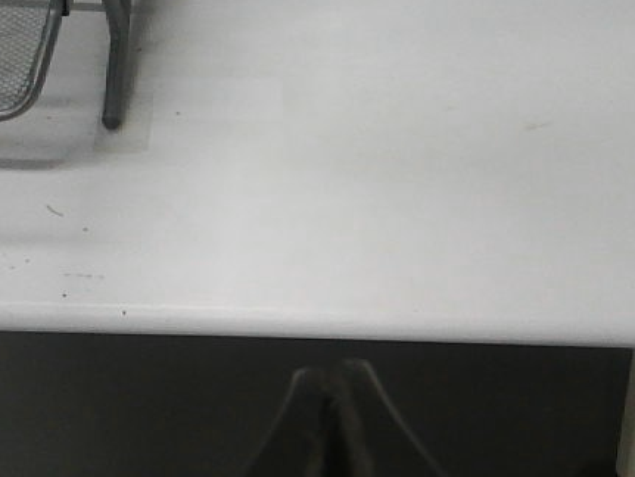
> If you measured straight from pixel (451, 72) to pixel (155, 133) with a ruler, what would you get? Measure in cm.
17.8
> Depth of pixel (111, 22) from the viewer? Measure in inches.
16.3
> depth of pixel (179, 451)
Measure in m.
0.954
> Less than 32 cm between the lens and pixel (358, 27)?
no
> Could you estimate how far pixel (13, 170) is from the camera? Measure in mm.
400
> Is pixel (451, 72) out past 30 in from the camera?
no
